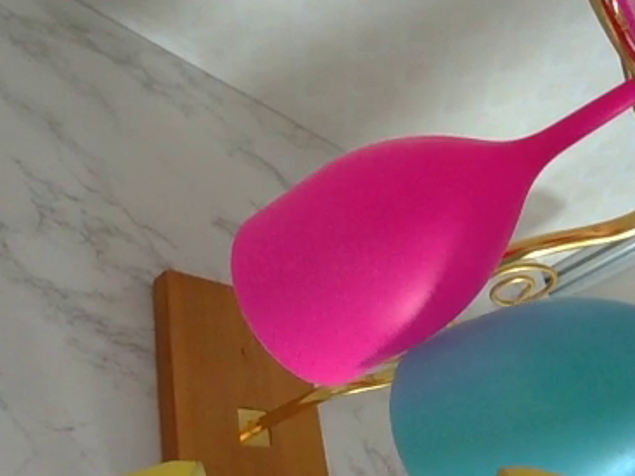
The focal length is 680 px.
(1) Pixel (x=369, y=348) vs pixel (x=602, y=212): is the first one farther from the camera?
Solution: No.
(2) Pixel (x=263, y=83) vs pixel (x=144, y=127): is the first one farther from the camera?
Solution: Yes.
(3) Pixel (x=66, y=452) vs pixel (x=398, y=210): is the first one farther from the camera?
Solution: Yes.
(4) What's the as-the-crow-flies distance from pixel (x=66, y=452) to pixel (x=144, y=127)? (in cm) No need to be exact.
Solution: 27 centimetres.
